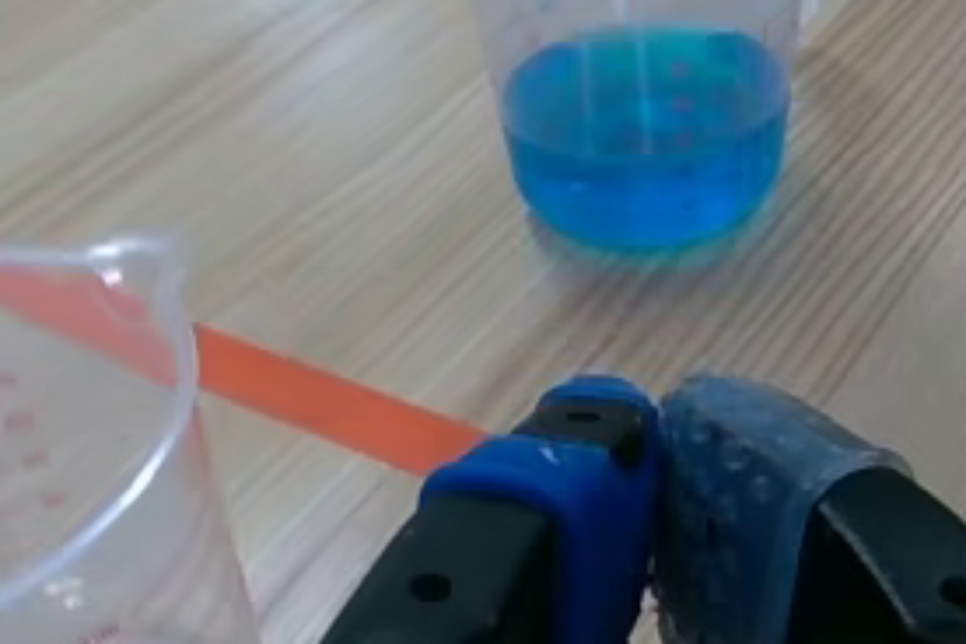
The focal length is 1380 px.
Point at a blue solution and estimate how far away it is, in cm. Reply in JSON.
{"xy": [638, 127], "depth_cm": 34.0}
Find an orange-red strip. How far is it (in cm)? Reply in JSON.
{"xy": [376, 425], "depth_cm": 33.6}
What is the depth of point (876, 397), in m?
0.325
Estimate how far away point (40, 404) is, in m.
0.256
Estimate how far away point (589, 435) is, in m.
0.108
